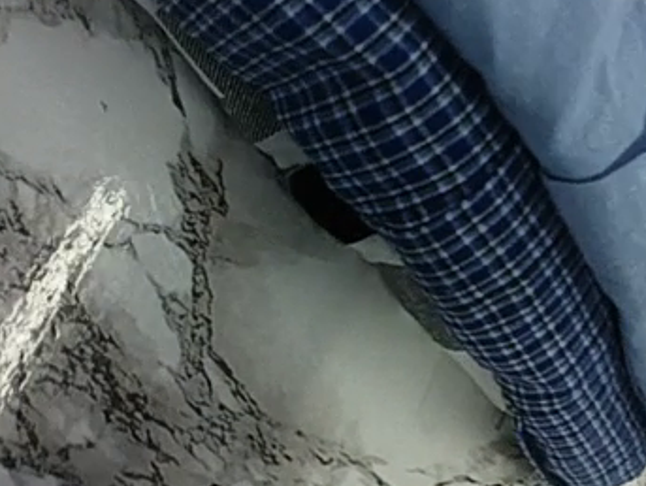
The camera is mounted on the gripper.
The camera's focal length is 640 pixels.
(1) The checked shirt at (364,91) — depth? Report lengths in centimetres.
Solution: Approx. 11.0 centimetres
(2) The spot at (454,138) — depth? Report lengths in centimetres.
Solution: Approx. 11.3 centimetres
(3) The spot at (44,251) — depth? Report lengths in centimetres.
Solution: Approx. 12.7 centimetres
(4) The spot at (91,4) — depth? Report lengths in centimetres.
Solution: Approx. 13.4 centimetres
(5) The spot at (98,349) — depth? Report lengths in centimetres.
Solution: Approx. 13.3 centimetres
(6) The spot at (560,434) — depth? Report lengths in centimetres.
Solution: Approx. 16.7 centimetres
